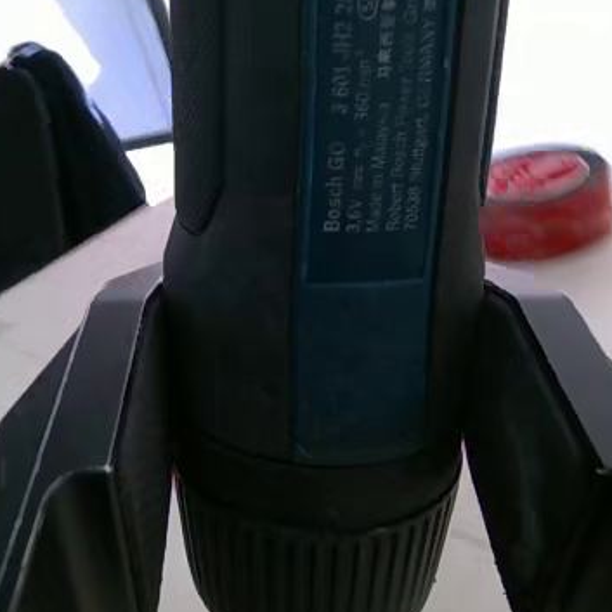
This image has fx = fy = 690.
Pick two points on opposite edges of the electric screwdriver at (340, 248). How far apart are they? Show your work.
Physical span: about 3.5 cm
Opposite edges: (167, 246), (481, 250)
Apparent span = sqrt((481 - 167)^2 + (250 - 246)^2) = 314 px
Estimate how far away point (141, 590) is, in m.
0.065
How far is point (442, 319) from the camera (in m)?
0.073
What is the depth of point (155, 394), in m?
0.077
